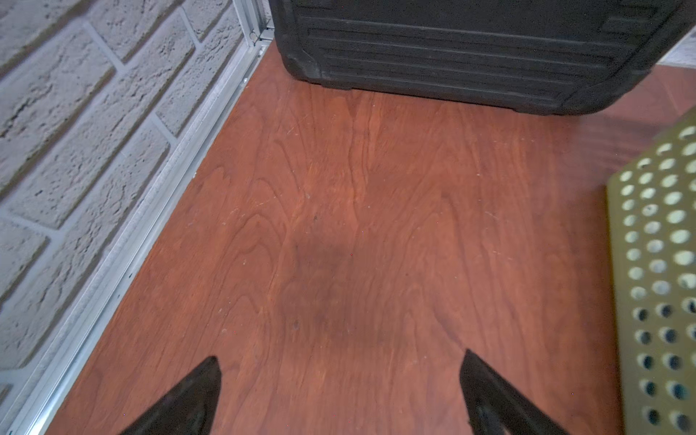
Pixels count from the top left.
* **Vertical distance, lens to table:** 21.7 cm.
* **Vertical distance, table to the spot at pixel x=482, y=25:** 8.4 cm.
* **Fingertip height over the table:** 11.0 cm.
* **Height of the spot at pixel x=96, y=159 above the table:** 4.2 cm.
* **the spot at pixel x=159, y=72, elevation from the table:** 4.6 cm.
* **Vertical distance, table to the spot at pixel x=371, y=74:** 3.0 cm.
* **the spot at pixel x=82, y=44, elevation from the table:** 10.2 cm.
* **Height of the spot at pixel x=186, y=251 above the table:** 0.0 cm.
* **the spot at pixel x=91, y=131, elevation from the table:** 5.9 cm.
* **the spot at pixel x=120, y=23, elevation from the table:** 9.6 cm.
